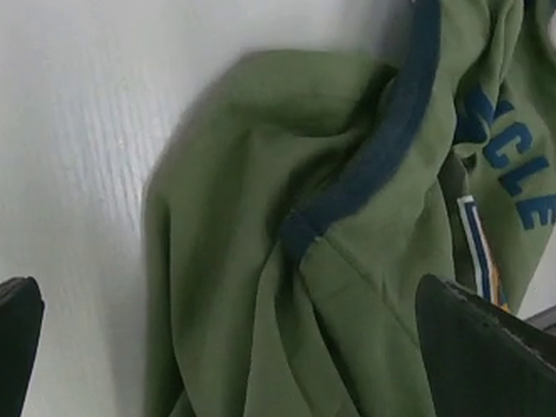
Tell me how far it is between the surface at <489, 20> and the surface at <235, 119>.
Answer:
136mm
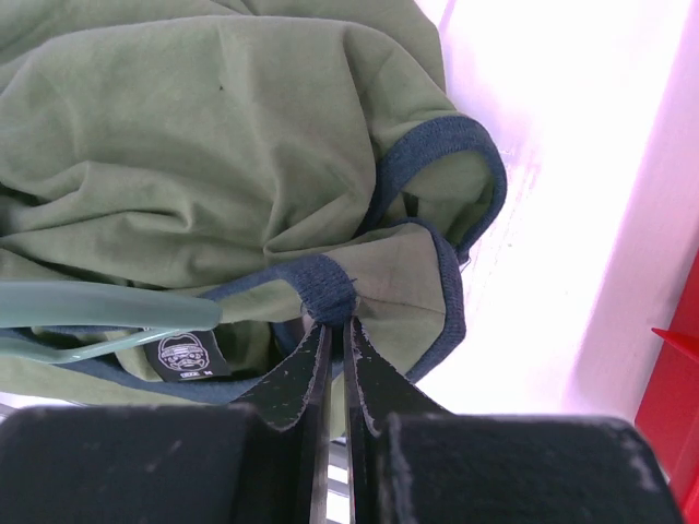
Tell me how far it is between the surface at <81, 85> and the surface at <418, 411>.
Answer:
204mm
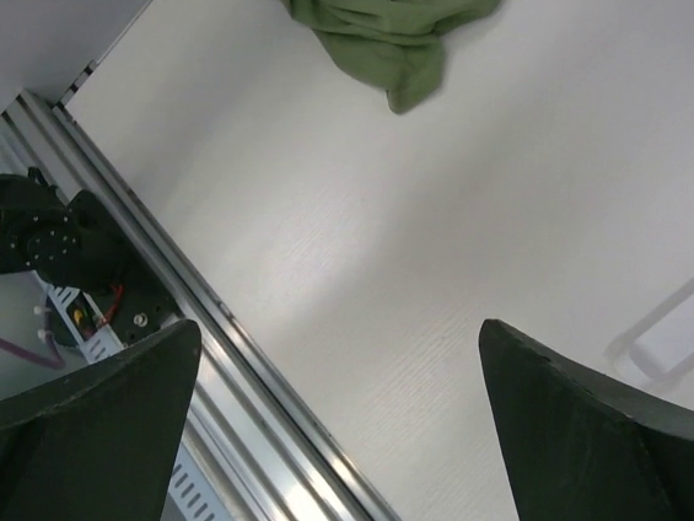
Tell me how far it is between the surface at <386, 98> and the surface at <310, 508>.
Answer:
374mm
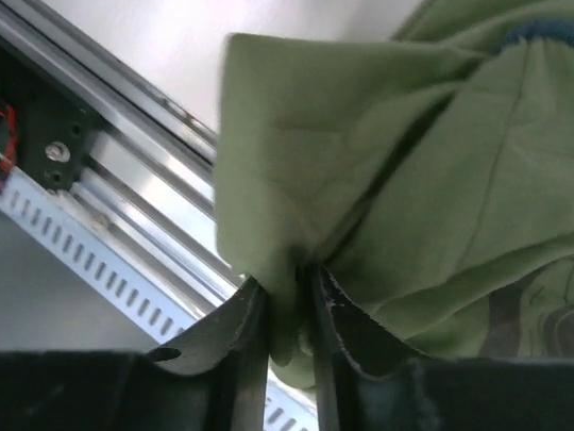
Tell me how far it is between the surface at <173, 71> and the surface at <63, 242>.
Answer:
158mm
